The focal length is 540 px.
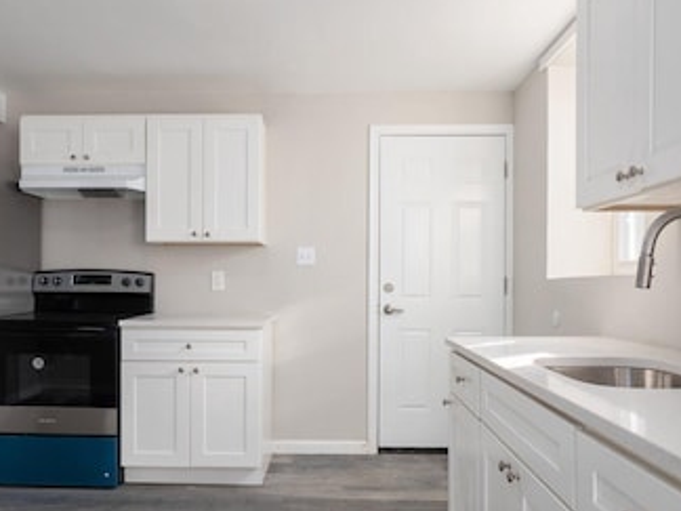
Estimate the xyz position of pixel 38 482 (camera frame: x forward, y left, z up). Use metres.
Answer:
(2.79, 1.62, -1.22)

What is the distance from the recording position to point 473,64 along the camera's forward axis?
316cm

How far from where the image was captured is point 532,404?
1240mm

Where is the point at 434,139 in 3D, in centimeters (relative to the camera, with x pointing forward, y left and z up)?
(357, -60, 73)

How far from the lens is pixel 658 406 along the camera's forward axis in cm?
97

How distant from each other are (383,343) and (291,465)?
95 cm

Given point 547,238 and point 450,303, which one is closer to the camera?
point 547,238

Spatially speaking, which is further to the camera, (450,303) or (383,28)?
(450,303)

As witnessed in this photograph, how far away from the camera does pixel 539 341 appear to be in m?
2.03

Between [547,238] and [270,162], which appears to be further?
[270,162]

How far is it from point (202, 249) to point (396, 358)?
144 cm

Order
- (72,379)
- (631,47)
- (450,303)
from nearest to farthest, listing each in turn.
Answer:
(631,47) < (72,379) < (450,303)

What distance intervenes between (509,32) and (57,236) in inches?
116

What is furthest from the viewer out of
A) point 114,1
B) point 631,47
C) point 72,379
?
point 72,379

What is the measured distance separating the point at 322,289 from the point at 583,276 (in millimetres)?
1560

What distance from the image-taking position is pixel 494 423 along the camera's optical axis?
5.08 ft

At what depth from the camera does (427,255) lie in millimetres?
3527

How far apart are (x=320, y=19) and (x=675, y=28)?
1.68m

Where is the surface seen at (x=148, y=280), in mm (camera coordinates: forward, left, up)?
(3472, 1250, -175)

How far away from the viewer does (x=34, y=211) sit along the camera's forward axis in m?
3.46

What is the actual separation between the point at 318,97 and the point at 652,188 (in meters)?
2.50

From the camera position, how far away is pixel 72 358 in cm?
291

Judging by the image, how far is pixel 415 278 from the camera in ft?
11.5
